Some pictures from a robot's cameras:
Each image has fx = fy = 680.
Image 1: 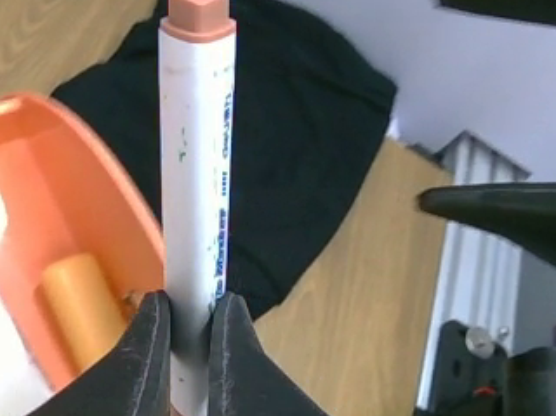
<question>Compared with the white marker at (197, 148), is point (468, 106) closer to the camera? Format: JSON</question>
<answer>{"result": false}</answer>
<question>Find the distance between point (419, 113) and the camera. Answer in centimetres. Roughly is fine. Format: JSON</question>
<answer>{"result_cm": 72}</answer>
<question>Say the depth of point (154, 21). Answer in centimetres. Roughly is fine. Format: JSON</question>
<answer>{"result_cm": 55}</answer>
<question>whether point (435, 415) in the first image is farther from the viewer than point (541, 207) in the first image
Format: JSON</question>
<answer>{"result": true}</answer>
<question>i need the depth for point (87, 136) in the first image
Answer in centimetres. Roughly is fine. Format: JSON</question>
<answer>{"result_cm": 23}</answer>
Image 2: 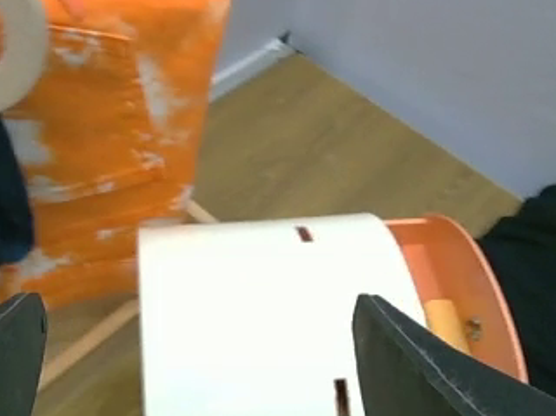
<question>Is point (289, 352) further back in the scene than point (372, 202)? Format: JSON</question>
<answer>{"result": false}</answer>
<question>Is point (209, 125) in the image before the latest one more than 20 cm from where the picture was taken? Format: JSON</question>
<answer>{"result": false}</answer>
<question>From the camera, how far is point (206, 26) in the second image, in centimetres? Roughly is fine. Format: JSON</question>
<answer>{"result_cm": 45}</answer>
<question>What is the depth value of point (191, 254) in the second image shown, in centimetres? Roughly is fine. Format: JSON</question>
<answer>{"result_cm": 42}</answer>
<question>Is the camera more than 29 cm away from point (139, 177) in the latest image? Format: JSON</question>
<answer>{"result": true}</answer>
